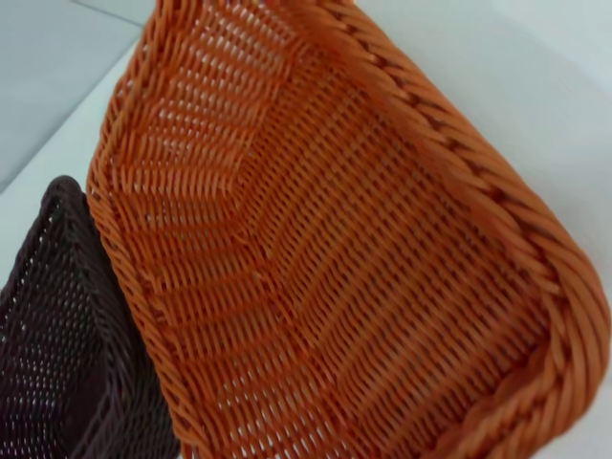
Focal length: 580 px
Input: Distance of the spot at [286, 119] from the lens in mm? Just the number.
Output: 386
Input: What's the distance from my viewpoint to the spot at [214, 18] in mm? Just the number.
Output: 341
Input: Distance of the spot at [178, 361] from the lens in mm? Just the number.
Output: 315
